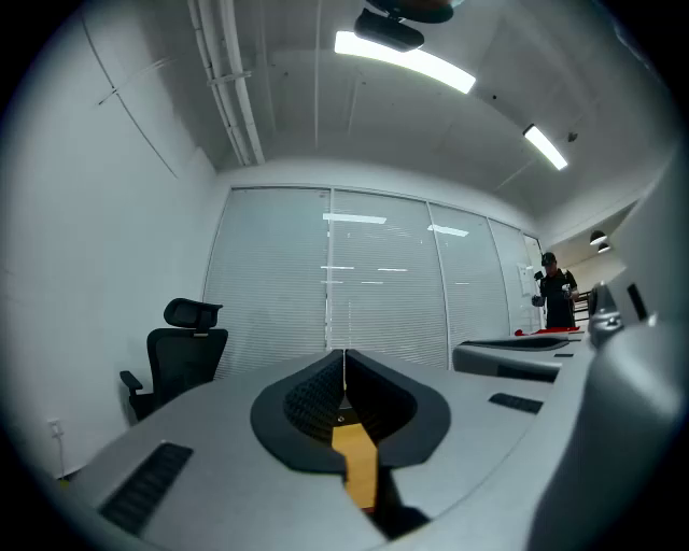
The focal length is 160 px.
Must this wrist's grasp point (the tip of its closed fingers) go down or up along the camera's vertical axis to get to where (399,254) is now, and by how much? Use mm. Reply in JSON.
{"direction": "up", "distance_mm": 230}

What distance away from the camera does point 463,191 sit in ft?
5.810

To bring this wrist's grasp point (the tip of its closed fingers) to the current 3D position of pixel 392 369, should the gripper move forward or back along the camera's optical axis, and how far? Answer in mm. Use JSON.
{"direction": "back", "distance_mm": 35}

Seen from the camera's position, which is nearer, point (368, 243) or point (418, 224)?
point (368, 243)

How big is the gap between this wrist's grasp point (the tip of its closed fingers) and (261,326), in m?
1.213

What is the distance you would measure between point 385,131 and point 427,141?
2.165ft

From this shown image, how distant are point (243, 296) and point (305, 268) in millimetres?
527

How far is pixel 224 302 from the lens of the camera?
1.094 m

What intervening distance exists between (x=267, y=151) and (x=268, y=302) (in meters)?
1.677

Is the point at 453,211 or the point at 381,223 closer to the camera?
the point at 381,223

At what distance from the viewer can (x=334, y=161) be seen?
1.547m

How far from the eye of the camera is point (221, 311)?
42.27 inches

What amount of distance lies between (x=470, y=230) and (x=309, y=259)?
186.6 centimetres

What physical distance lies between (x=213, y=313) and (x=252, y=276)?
1.558 feet

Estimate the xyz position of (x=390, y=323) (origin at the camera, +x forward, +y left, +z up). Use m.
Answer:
(1.226, -0.370, -0.387)

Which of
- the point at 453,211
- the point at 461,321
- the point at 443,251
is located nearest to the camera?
the point at 461,321

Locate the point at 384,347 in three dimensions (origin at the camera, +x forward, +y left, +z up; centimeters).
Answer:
(117.5, -32.1, -56.3)

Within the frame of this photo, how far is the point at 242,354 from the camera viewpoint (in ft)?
3.366

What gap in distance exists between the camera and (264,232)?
127.3 centimetres

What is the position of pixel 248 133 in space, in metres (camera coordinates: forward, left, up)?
(1.086, 0.873, 1.294)

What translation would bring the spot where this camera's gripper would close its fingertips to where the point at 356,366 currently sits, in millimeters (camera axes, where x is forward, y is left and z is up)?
(-20, 0, -2)

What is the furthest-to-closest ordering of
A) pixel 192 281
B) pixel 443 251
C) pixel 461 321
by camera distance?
pixel 443 251
pixel 461 321
pixel 192 281

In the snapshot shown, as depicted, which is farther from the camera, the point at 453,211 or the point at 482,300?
the point at 453,211

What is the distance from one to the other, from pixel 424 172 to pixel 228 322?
8.495 ft

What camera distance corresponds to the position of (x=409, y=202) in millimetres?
1560

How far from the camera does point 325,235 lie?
1343 mm

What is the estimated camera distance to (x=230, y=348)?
1022mm
